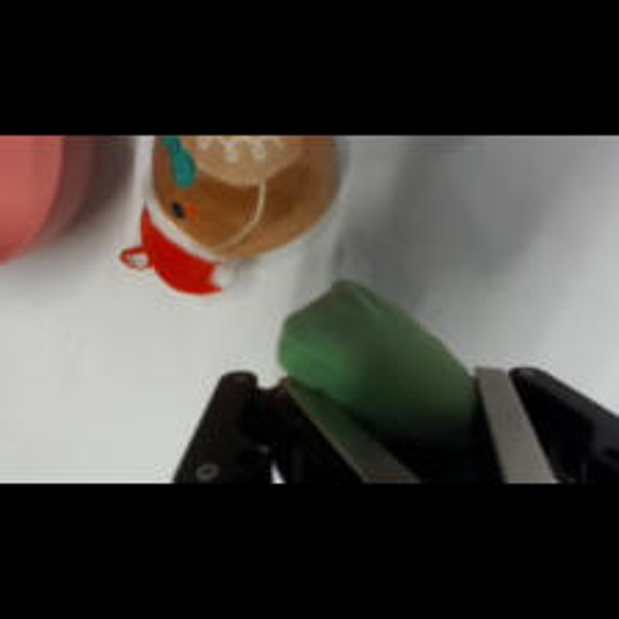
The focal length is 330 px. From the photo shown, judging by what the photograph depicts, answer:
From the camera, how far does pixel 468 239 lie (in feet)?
0.723

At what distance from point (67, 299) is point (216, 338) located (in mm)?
111

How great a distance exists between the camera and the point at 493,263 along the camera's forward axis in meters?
0.224

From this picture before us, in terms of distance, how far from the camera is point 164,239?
0.175 m

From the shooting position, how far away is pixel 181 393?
26.2cm

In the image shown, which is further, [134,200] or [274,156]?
[134,200]

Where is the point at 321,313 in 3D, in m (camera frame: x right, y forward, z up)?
(0.004, 0.114, 0.000)

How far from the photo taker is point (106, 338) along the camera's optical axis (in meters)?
0.251

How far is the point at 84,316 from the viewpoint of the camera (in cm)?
24.7

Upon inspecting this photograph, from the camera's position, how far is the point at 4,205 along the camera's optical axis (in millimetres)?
223

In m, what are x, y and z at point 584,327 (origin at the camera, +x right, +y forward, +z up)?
(0.191, 0.233, -0.010)

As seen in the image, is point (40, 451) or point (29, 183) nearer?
point (29, 183)

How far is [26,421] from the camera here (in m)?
0.275

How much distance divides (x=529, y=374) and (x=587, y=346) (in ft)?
0.584

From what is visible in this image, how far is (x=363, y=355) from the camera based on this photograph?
10.2 centimetres

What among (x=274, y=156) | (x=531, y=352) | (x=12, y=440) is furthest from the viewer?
(x=12, y=440)

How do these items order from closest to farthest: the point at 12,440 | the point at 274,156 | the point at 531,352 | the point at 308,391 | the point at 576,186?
the point at 308,391, the point at 274,156, the point at 576,186, the point at 531,352, the point at 12,440

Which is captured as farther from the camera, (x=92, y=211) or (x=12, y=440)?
(x=12, y=440)

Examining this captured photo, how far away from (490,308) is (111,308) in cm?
27.0

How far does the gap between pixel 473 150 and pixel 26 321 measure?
0.334 metres

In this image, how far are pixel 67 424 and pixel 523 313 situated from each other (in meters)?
0.362

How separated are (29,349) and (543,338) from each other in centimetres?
38.1

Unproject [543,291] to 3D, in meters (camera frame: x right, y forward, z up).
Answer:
(0.158, 0.228, 0.015)
